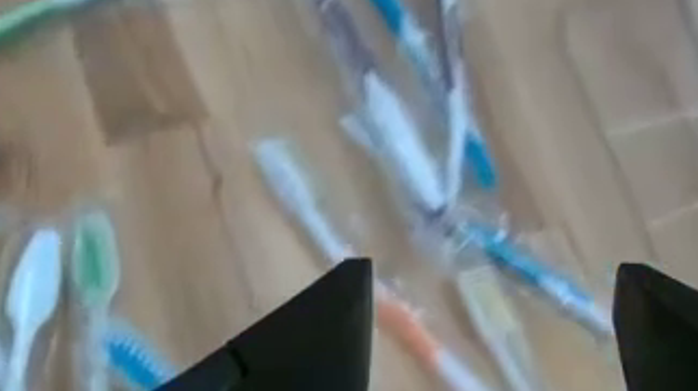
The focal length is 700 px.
The estimated depth of the spot at pixel [364, 325] from the camera is 9 centimetres.
From the lens, the spot at pixel [117, 145] is about 27 centimetres away.
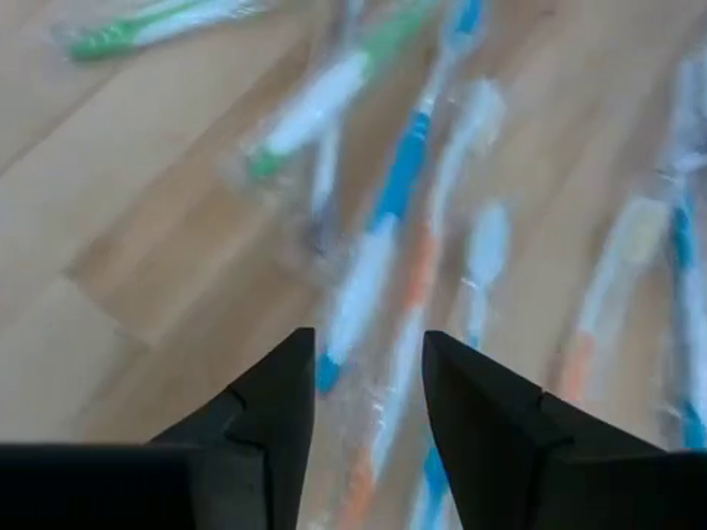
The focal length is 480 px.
The estimated depth of the spot at pixel [695, 234] from the camera is 22 centimetres.
From the lens, the spot at pixel [327, 371] is about 17 centimetres away.
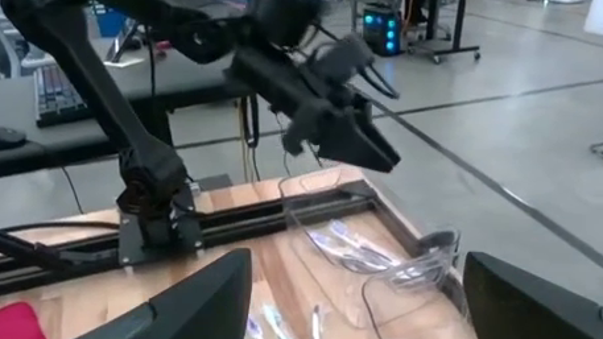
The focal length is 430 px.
The estimated depth of the spot at pixel [598, 235] from the camera is 198 centimetres.
From the lens, the spot at pixel [326, 248] is about 68 centimetres away.
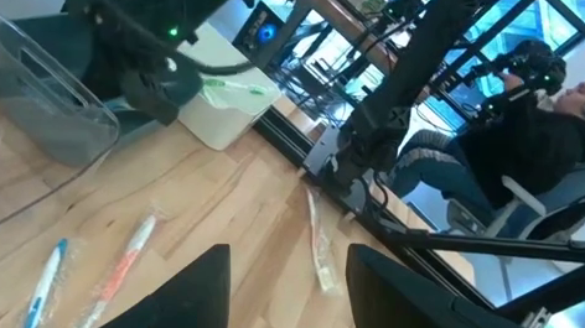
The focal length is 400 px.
The estimated depth of the spot at pixel [497, 135] from the camera is 196 centimetres.
From the lens, the spot at pixel [289, 119] is about 76 centimetres away.
